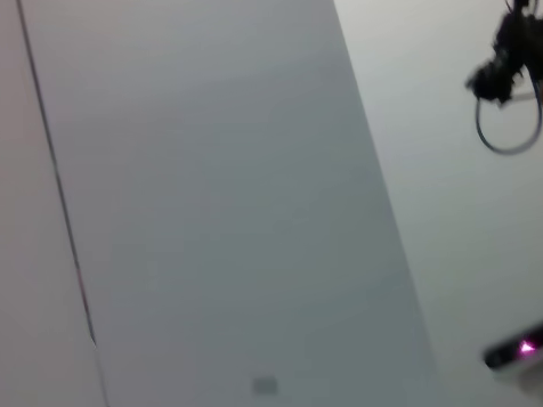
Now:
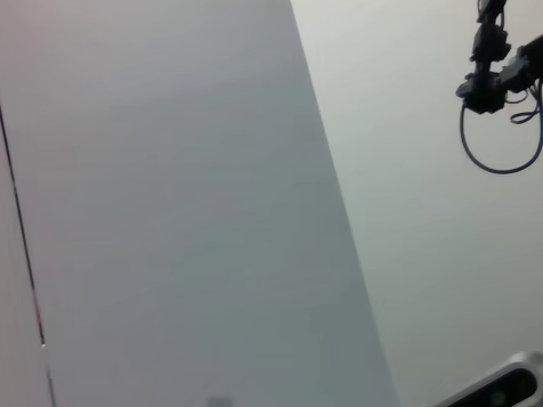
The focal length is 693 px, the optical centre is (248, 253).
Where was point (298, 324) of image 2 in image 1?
[342, 308]
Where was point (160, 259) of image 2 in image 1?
[203, 246]
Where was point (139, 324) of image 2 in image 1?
[185, 310]
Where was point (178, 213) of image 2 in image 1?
[220, 200]
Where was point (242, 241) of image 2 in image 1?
[285, 226]
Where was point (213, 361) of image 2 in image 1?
[259, 346]
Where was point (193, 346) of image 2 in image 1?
[239, 331]
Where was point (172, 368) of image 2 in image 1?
[219, 353]
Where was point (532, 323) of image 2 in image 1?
out of view
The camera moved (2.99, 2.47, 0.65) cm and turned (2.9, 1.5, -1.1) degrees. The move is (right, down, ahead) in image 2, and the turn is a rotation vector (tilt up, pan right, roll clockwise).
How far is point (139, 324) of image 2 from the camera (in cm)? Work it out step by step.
Same point in image 1: (185, 310)
Lens distortion: small
With the camera's turn undone = (185, 310) rotated by (-2.9, -1.5, 1.1) degrees = (165, 344)
Shift in x = 165 - 139 = 26 px
Pixels from centre = 165 - 248 = -83 px
Depth = (focal length * move right - pixels from centre * move ahead) / shift = (693 * 2.99 - (-83) * 0.65) / 26 = (2072.07 - (-53.95)) / 26 = 2126.02 / 26 = 81.8 cm
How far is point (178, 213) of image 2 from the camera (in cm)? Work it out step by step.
Same point in image 1: (220, 200)
Lens distortion: small
With the camera's turn undone = (220, 200) rotated by (-2.9, -1.5, 1.1) degrees = (203, 234)
Shift in x = 203 - 178 = 25 px
Pixels from centre = 203 - 248 = -45 px
Depth = (focal length * move right - pixels from centre * move ahead) / shift = (693 * 2.99 - (-45) * 0.65) / 25 = (2072.07 - (-29.25)) / 25 = 2101.32 / 25 = 84.1 cm
